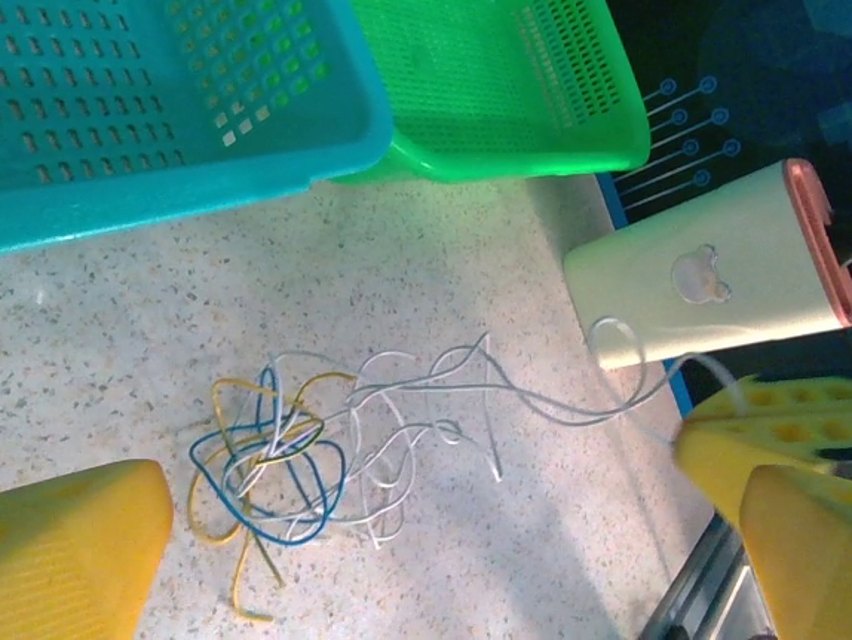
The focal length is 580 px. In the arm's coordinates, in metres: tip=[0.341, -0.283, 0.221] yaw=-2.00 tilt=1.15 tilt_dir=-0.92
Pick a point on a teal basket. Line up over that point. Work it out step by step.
Teal basket: at (202, 79)
Where the gripper would land: (73, 533)
Gap right in the picture ≈ -0.005 m (as if seen from straight overhead; perspective puts the point's pixel right of the landing spot)
Gap up in the picture ≈ 0.215 m
Picture right, in the arm's axes = (cos(yaw), sin(yaw)) = (cos(-2.00), sin(-2.00)) = (-0.416, -0.909)
Picture up, in the arm's axes = (-sin(yaw), cos(yaw)) = (0.909, -0.416)
Move = gap right × picture right + gap up × picture up = -0.005 × (-0.416, -0.909) + 0.215 × (0.909, -0.416) = (0.198, -0.085) m
New position = tip + move = (0.341, -0.283) + (0.198, -0.085) = (0.539, -0.368) m
Length of the move = √(0.198² + (-0.085)²) = 0.215 m
Lined up before the move (within 0.02 m)? 0.215 ≥ 0.02, so no
